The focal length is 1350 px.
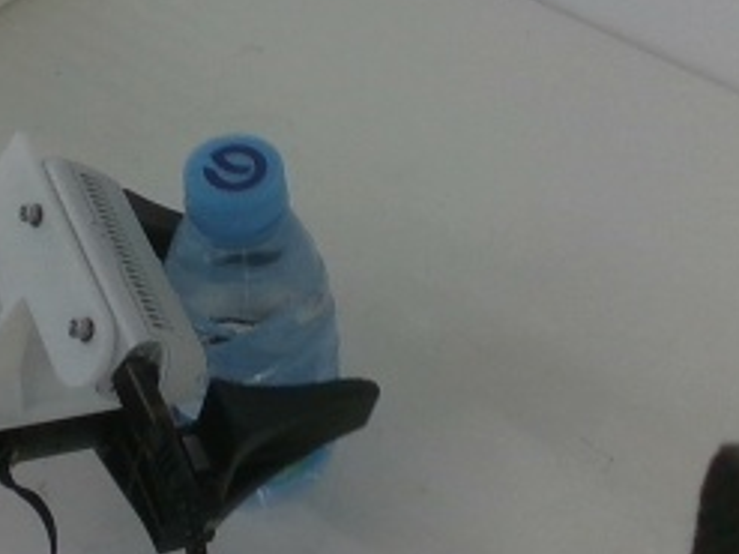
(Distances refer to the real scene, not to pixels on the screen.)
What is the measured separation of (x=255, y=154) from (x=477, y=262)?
216mm

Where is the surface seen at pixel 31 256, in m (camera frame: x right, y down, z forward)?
(-0.096, -0.006, 0.376)

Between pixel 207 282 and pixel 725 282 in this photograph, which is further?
pixel 725 282

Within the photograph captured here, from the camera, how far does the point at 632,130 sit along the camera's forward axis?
651mm

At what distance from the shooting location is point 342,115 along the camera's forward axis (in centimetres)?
64.8

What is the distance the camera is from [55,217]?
36.9cm

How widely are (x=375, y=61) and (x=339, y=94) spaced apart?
2.9cm

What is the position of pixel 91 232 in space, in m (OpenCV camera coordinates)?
(-0.077, -0.012, 0.368)

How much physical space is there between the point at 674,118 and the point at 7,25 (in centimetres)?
33.3

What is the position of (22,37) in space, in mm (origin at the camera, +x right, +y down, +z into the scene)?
(-177, -122, 671)

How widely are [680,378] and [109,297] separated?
28.1 centimetres

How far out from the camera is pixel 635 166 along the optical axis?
63.7cm

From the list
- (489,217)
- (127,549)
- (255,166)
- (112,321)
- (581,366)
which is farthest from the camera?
(489,217)

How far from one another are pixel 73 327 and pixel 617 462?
25.1 cm

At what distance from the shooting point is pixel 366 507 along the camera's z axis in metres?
0.519

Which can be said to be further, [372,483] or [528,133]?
[528,133]

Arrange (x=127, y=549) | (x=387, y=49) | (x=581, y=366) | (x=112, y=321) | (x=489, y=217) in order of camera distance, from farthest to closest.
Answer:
1. (x=387, y=49)
2. (x=489, y=217)
3. (x=581, y=366)
4. (x=127, y=549)
5. (x=112, y=321)

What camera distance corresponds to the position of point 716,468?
119 millimetres

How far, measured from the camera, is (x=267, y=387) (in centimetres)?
43.4

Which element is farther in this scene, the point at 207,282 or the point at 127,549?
the point at 127,549

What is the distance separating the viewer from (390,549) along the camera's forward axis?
0.509 m

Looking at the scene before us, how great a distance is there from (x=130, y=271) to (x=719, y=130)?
367mm

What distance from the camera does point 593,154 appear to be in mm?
641
